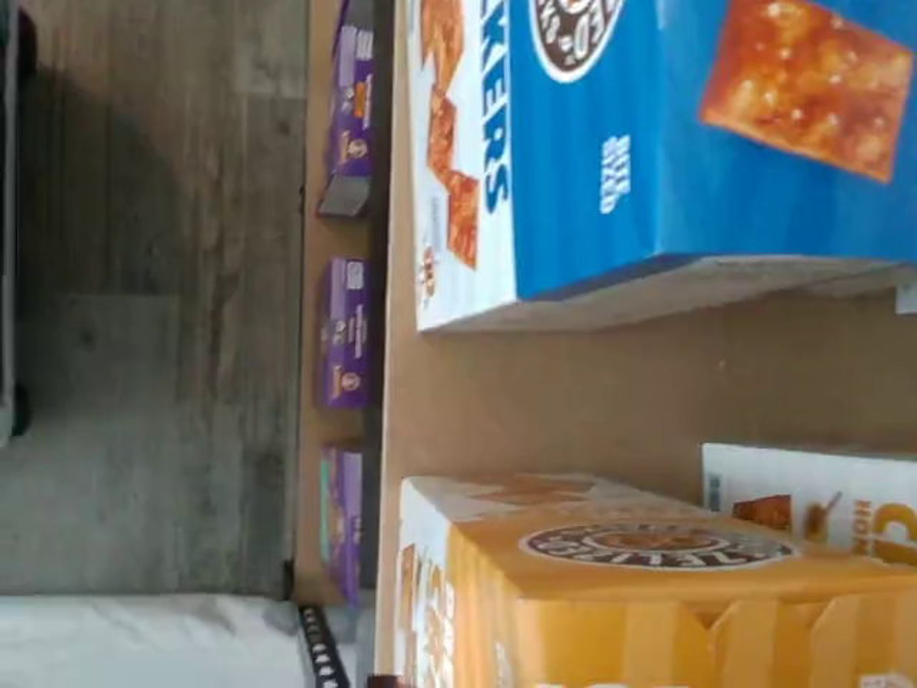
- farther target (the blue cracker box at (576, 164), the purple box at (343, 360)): purple box
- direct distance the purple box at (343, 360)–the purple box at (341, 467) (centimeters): 10.1
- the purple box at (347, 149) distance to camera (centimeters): 79.6
